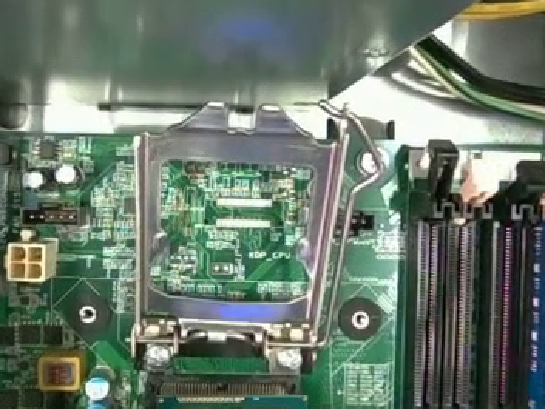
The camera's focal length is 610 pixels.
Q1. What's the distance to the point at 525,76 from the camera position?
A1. ~18.9 cm

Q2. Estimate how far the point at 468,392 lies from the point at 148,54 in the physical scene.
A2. ~12.8 cm

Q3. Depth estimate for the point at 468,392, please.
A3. ~17.4 cm

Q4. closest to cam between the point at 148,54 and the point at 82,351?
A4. The point at 148,54

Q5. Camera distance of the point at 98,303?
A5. ~16.4 cm

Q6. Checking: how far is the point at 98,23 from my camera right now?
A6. ~8.8 cm

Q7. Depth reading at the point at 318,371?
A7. ~17.2 cm

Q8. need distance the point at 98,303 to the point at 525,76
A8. ~14.0 cm

